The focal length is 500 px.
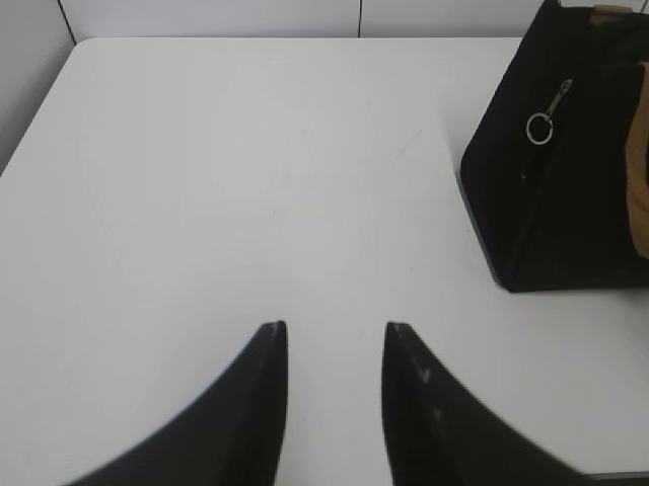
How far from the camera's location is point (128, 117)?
50.5 centimetres

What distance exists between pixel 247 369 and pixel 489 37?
63.5 centimetres

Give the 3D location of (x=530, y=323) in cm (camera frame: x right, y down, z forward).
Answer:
(14.4, 6.8, 35.1)

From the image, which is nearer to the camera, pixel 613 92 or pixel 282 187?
pixel 613 92

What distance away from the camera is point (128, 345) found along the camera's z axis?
33.5 centimetres

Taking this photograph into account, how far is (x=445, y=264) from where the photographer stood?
0.385 m

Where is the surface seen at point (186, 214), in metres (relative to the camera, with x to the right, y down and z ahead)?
(-0.116, -0.010, 0.417)

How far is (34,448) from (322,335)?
0.182 meters

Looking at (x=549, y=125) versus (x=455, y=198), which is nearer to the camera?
(x=549, y=125)

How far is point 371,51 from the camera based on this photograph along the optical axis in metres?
0.602

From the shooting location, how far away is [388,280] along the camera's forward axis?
37.4cm

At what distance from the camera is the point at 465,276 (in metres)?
0.377

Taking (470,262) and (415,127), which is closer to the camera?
(470,262)

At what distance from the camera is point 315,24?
0.620m

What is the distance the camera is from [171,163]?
0.459 m

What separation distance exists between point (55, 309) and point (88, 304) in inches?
0.88

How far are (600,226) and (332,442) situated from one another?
0.741ft

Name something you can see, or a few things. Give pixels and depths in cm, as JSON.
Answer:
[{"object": "bag", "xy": [548, 192], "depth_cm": 32.5}]
